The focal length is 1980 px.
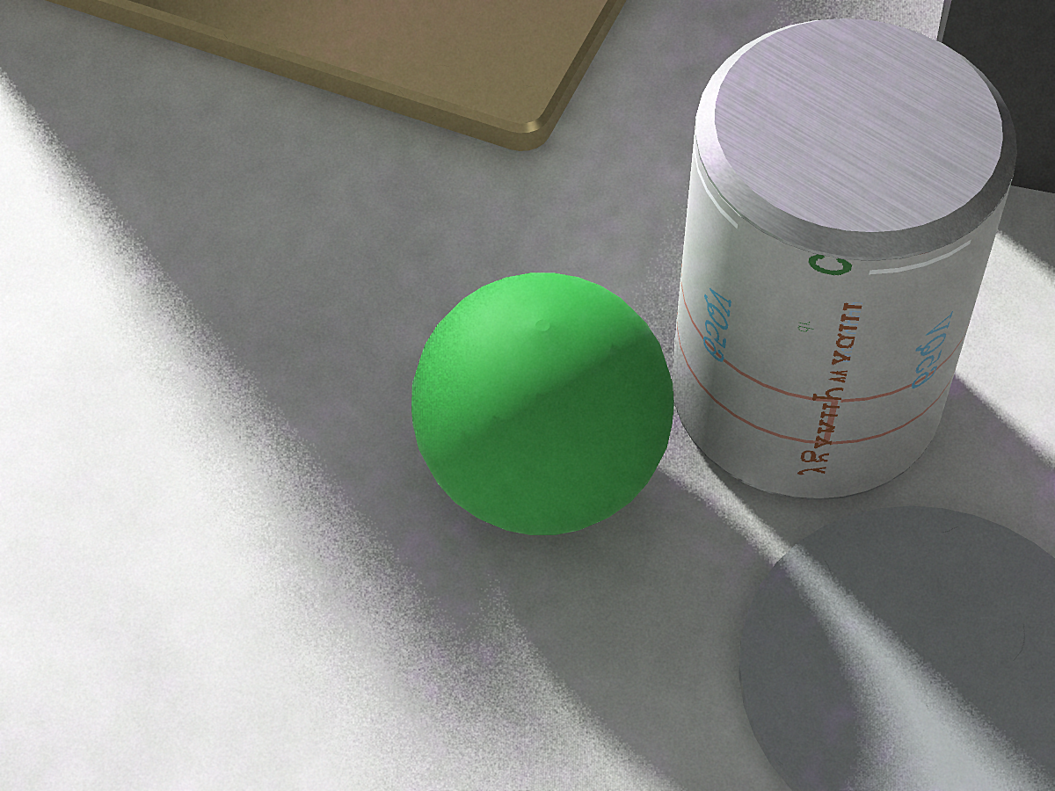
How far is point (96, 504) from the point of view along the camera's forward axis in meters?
0.525

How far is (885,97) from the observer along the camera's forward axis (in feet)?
1.503

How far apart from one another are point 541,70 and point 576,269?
69mm

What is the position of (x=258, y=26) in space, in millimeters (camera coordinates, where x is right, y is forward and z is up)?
(-83, 609, 114)

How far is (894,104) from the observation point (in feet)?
1.500

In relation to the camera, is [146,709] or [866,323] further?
[146,709]

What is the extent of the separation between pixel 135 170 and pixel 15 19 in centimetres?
7.8

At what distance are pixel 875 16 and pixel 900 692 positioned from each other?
239 mm

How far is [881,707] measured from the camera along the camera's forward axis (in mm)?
486

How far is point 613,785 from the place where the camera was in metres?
0.479

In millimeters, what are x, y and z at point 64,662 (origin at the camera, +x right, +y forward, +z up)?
(-117, 499, -67)

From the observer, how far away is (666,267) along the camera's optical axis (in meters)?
0.570

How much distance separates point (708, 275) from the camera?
0.474 m

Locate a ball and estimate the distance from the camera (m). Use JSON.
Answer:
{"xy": [542, 403], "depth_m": 0.469}

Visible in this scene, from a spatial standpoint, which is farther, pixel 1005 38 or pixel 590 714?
pixel 1005 38

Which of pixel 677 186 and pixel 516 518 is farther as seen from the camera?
pixel 677 186

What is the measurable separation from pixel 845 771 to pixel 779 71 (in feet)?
0.551

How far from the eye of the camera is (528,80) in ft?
1.955
